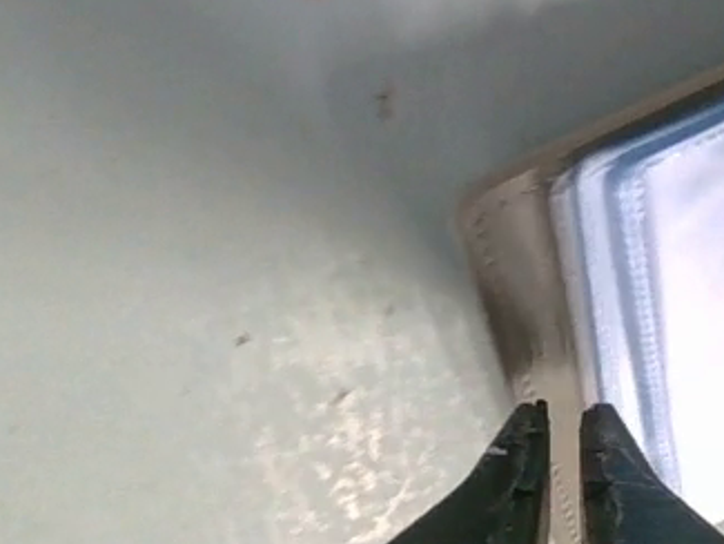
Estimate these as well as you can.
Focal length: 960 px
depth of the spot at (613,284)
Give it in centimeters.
13.8
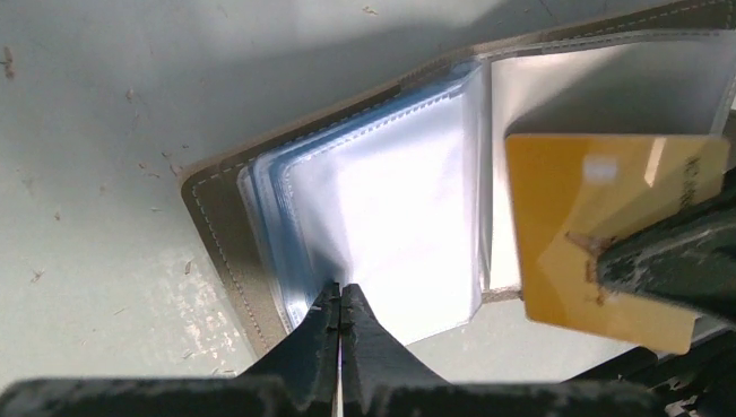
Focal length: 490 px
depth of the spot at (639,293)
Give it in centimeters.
15.0
